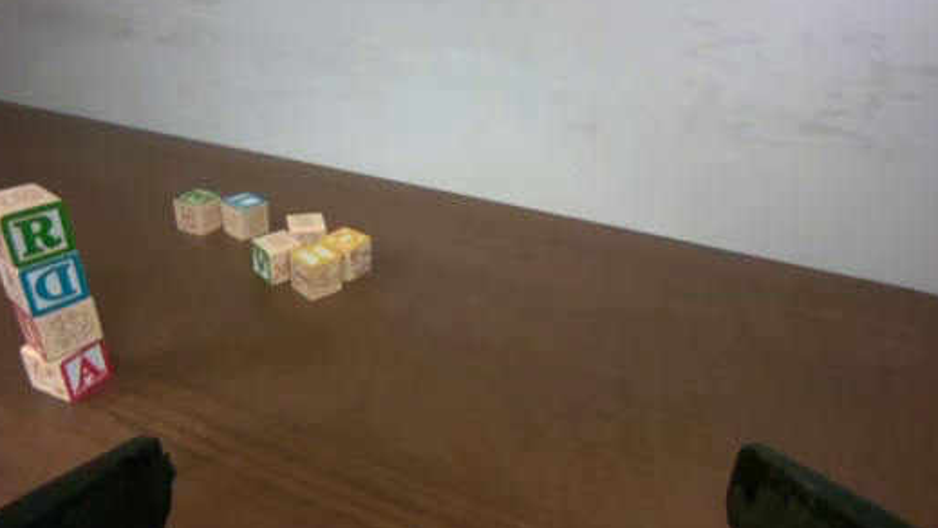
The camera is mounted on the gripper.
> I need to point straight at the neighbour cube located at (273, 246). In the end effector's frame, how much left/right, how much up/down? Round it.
left by 5 in, then down by 4 in
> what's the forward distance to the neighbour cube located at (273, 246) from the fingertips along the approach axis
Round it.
14 in
